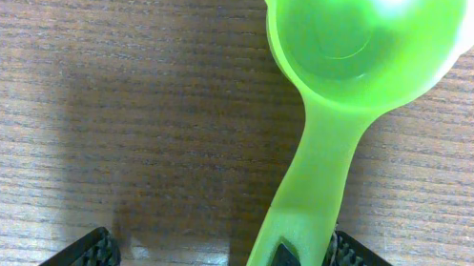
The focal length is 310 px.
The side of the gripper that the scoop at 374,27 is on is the right.
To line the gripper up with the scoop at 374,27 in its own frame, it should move 45mm right and 63mm up.
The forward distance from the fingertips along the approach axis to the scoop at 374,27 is 23mm.
